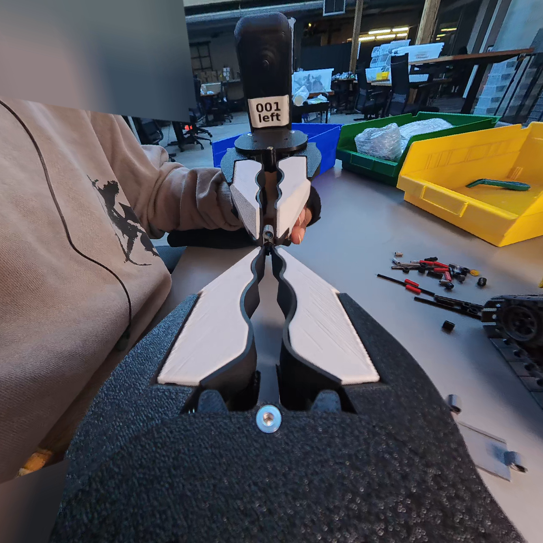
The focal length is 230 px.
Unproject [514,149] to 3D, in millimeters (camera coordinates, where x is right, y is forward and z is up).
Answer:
(498, 468, 250)

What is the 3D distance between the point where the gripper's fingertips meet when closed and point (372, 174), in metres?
0.513

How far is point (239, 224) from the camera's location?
0.356 meters

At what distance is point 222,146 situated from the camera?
560 mm

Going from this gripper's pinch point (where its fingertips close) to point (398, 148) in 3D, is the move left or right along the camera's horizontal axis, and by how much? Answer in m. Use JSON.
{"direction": "right", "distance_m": 0.273}

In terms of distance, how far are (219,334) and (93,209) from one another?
8.72 inches

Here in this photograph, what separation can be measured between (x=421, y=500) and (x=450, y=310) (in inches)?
10.32

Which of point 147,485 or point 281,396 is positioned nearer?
point 147,485

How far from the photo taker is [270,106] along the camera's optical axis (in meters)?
0.221

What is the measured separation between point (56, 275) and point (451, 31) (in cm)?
761.5

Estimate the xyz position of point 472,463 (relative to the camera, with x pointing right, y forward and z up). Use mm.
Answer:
(43, 49, -41)

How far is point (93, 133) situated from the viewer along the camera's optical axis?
253 mm

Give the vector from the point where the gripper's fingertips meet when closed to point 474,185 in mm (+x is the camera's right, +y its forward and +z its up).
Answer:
(415, 313, 162)

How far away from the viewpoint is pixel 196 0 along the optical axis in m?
4.922

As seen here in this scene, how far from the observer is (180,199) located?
0.352m

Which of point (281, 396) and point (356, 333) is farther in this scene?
point (281, 396)

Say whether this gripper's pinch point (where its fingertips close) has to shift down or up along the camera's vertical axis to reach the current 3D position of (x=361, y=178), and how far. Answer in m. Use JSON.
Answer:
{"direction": "up", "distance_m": 0.221}

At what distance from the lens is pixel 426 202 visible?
15.71 inches

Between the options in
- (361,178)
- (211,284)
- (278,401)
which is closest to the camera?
(211,284)

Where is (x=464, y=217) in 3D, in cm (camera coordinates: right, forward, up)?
(28.6, 33.9, 8.1)

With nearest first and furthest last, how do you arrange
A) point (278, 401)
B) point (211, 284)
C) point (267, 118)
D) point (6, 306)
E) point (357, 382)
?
point (357, 382)
point (211, 284)
point (6, 306)
point (278, 401)
point (267, 118)

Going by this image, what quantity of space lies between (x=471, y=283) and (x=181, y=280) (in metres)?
0.366

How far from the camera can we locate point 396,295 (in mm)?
267

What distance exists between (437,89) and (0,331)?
5818 millimetres

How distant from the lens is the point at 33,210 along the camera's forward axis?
16.5 centimetres

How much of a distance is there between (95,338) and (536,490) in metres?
0.311
